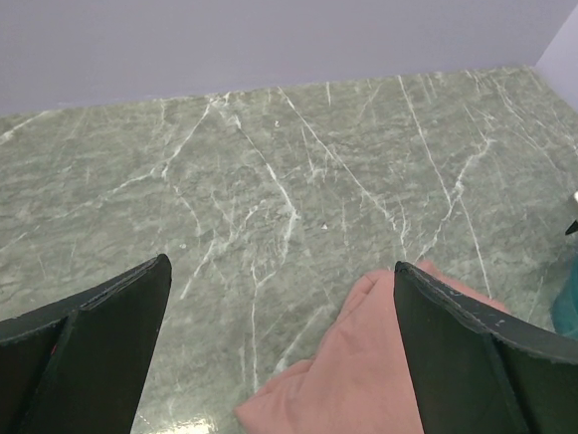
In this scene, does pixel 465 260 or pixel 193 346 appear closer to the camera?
pixel 193 346

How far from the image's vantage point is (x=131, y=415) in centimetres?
11.8

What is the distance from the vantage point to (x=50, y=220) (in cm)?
45.8

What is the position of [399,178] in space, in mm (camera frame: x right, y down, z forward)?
(163, -57, 574)

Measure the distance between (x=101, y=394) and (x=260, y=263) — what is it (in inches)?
14.24

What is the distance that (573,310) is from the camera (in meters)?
0.411

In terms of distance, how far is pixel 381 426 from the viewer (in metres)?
0.336

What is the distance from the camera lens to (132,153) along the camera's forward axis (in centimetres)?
53.4

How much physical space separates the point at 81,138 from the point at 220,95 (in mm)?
217

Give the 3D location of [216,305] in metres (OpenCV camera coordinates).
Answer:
(-0.079, 0.096, 0.424)

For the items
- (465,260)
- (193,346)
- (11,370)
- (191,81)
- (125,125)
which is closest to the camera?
(11,370)

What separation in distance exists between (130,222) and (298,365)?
26.0 centimetres

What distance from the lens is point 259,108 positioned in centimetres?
62.5

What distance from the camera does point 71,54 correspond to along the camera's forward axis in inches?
20.43

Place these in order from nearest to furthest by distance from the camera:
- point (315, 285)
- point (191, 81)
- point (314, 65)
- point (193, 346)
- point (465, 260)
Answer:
point (193, 346) < point (315, 285) < point (465, 260) < point (191, 81) < point (314, 65)

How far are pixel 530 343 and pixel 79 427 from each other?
3.90 inches

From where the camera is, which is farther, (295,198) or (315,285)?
(295,198)

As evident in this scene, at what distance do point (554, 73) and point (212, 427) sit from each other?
36.47 inches

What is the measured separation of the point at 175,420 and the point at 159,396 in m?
0.027

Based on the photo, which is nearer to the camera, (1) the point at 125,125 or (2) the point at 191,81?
(1) the point at 125,125

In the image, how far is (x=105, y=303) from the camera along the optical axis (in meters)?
0.101

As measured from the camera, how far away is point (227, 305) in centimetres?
42.6

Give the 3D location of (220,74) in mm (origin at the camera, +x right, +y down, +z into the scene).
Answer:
(-108, -224, 615)
